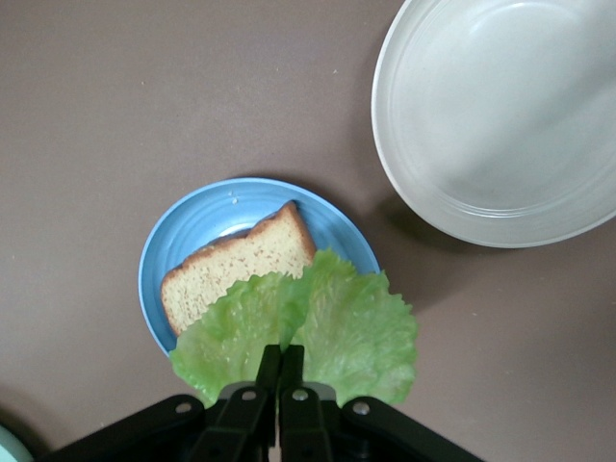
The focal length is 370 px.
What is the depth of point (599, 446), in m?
0.337
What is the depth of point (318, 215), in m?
0.281
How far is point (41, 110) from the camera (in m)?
0.298
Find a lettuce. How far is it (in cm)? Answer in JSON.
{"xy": [356, 329], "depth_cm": 16.1}
